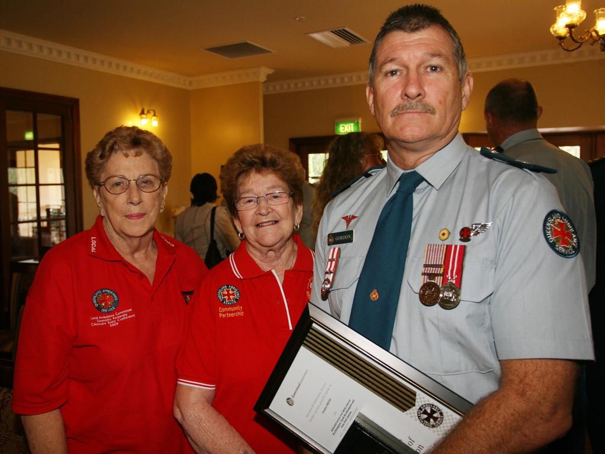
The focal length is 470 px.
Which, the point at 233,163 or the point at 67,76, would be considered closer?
the point at 233,163

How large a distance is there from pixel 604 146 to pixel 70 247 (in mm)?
7733

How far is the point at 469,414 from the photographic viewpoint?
97cm

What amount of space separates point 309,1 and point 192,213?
2.55 m

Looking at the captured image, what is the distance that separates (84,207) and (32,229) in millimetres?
791

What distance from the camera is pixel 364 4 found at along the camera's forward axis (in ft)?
16.3

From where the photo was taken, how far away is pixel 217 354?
155 centimetres

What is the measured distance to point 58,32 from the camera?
586cm

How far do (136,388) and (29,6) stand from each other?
195 inches

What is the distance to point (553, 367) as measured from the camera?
0.93m

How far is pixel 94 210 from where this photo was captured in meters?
7.01

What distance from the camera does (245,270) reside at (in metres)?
1.67

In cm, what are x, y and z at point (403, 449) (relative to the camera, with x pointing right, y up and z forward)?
(22, -48, 102)

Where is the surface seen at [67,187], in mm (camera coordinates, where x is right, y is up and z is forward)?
(-3350, 559, 6691)

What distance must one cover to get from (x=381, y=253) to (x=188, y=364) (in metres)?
0.75

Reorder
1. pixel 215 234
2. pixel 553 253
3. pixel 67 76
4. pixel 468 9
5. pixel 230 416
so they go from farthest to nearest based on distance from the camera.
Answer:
pixel 67 76 > pixel 468 9 > pixel 215 234 > pixel 230 416 > pixel 553 253

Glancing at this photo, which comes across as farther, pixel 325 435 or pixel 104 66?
pixel 104 66

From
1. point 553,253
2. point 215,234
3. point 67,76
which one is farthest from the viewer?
point 67,76

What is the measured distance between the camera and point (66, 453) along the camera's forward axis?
1.50 m

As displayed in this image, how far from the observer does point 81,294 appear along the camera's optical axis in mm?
1536

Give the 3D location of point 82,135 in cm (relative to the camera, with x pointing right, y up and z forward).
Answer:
(-319, 132, 682)

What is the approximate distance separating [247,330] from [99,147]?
0.86 meters

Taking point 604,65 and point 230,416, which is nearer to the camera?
point 230,416
